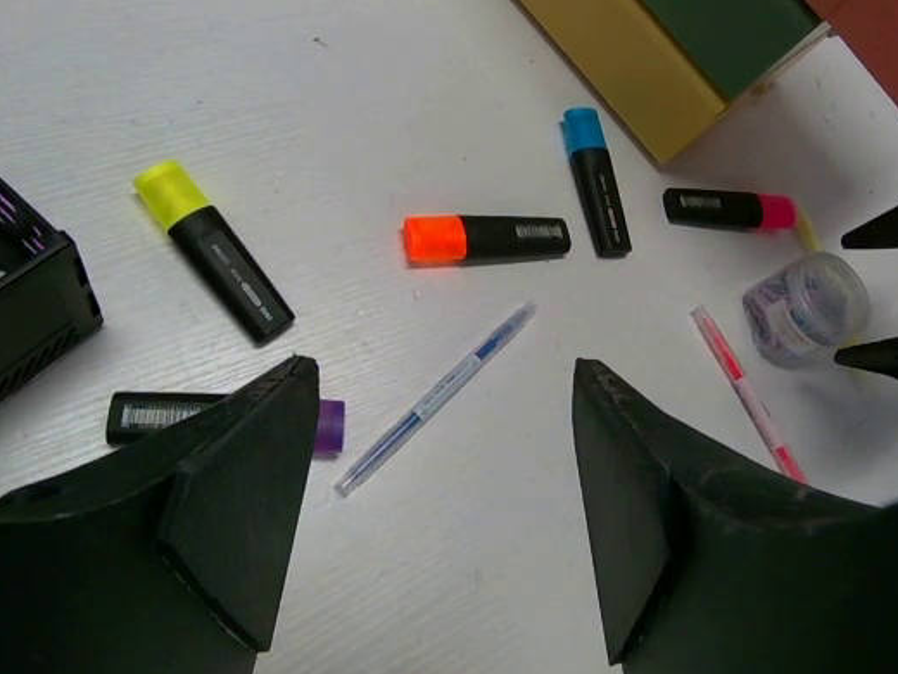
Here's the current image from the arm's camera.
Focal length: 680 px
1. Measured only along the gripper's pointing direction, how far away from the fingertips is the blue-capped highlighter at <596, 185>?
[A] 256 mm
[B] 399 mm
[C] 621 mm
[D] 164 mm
A
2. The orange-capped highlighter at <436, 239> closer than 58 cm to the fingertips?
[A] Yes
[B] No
A
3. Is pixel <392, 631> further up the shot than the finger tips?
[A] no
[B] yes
A
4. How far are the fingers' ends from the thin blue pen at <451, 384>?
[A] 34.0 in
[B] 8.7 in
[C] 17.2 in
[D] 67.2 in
B
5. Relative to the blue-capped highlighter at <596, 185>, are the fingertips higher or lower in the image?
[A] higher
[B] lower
B
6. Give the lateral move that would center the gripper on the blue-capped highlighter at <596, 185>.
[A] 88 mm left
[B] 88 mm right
B
